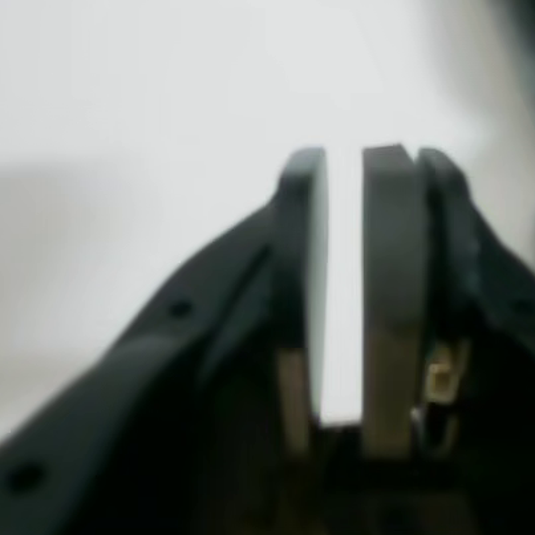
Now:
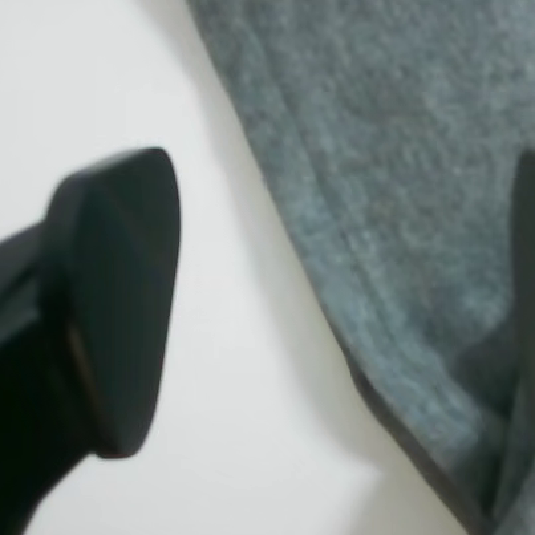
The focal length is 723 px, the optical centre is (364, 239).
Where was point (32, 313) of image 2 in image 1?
on the gripper
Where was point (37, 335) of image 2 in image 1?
on the gripper
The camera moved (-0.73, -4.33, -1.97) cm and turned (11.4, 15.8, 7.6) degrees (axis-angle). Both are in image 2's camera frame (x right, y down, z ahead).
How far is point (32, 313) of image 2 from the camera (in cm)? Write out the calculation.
In image 1: it moves with the camera, so can't triangulate
Depth ≈ 7.6 cm
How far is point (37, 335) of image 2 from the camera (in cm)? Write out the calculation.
In image 1: it moves with the camera, so can't triangulate
Depth ≈ 7.6 cm
